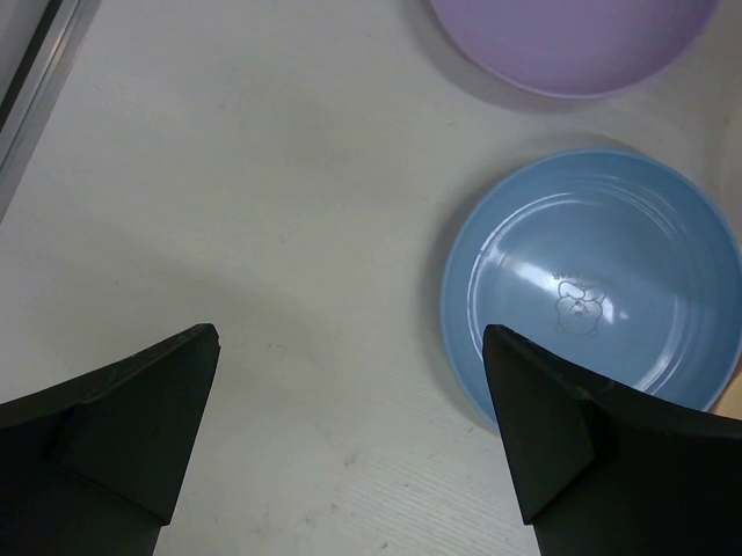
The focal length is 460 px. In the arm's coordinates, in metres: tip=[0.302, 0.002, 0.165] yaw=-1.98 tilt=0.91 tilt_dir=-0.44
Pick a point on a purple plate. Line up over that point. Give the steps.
Purple plate: pixel (568, 49)
Where the gripper would land: (357, 313)
Offset right in the picture ≈ 0.143 m
Offset up in the picture ≈ 0.176 m
Picture right, in the arm's axes = (cos(yaw), sin(yaw)) = (cos(-1.98), sin(-1.98)) = (-0.398, -0.917)
Picture up, in the arm's axes = (-sin(yaw), cos(yaw)) = (0.917, -0.398)
Move = offset right · picture right + offset up · picture up = 0.143 · (-0.398, -0.917) + 0.176 · (0.917, -0.398) = (0.104, -0.201) m
New position = tip + move = (0.302, 0.002) + (0.104, -0.201) = (0.406, -0.199) m
Length of the move = √(0.104² + (-0.201)²) = 0.226 m
Lined up already (within 0.02 m)? 0.226 ≥ 0.02, so no
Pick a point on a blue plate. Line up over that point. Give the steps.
Blue plate: pixel (596, 251)
Where the gripper would land: (357, 313)
Offset right in the picture ≈ 0.163 m
Offset up in the picture ≈ 0.040 m
Picture right, in the arm's axes = (cos(yaw), sin(yaw)) = (cos(-1.98), sin(-1.98)) = (-0.398, -0.917)
Picture up, in the arm's axes = (-sin(yaw), cos(yaw)) = (0.917, -0.398)
Move = offset right · picture right + offset up · picture up = 0.163 · (-0.398, -0.917) + 0.040 · (0.917, -0.398) = (-0.028, -0.165) m
New position = tip + move = (0.302, 0.002) + (-0.028, -0.165) = (0.274, -0.163) m
Length of the move = √((-0.028)² + (-0.165)²) = 0.167 m
Lined up already (within 0.02 m)? 0.167 ≥ 0.02, so no
